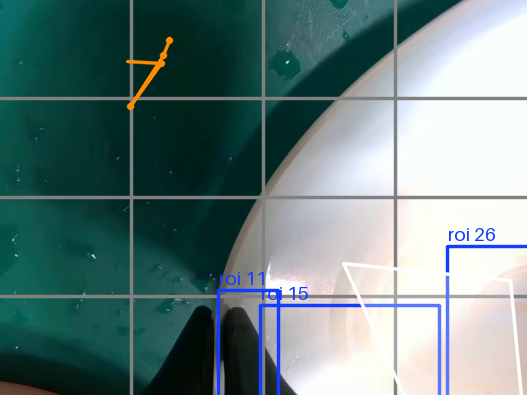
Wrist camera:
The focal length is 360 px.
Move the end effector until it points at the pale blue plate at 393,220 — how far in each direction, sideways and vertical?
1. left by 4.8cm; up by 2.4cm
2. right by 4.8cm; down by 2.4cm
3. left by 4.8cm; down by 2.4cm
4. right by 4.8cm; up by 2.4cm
4
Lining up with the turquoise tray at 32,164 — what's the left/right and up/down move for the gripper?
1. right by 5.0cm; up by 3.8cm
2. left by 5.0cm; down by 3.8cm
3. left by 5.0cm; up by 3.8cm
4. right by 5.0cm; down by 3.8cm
3
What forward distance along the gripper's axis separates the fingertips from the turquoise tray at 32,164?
1.9cm.
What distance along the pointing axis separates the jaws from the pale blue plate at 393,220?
1.3cm.
